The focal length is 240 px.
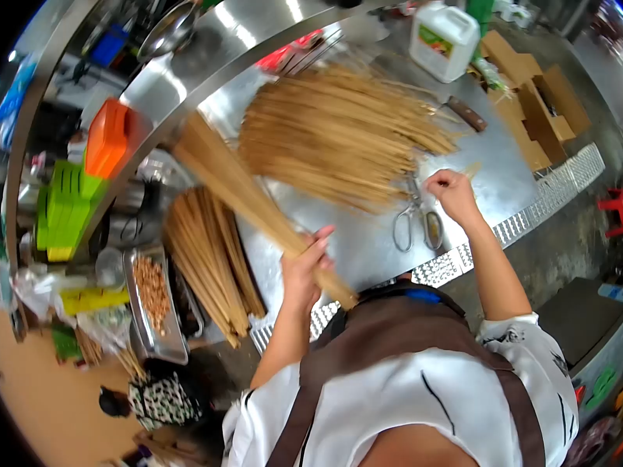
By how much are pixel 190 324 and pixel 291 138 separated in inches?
24.97

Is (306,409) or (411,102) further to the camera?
(411,102)

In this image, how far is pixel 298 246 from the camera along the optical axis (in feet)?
1.18

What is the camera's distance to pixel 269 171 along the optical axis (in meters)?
0.61

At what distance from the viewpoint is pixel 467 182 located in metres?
0.33

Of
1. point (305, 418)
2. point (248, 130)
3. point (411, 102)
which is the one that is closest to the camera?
point (305, 418)

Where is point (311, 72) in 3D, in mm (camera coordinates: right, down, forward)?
(-8, -458, 574)

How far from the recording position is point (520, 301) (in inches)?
10.68

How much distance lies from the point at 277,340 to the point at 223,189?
0.25m

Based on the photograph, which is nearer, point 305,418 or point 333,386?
point 305,418

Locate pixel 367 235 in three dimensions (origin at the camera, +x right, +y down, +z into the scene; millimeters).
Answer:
(127, 4, 541)

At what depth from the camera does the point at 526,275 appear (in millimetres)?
1109

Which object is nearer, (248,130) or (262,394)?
(262,394)

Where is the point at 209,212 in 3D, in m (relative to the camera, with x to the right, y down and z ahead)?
(-0.274, -0.056, 0.605)

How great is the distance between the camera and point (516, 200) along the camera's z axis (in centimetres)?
42.7

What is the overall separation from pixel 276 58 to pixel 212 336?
880 mm

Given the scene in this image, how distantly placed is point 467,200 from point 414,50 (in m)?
0.44

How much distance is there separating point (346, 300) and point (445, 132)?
0.44 metres

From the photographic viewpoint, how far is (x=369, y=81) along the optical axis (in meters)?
0.51

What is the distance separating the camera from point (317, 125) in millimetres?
528

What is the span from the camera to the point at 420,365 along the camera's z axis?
20.1 cm

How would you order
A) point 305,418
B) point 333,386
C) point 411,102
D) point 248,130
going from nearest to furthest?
point 305,418
point 333,386
point 411,102
point 248,130

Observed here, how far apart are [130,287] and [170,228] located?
32.5cm
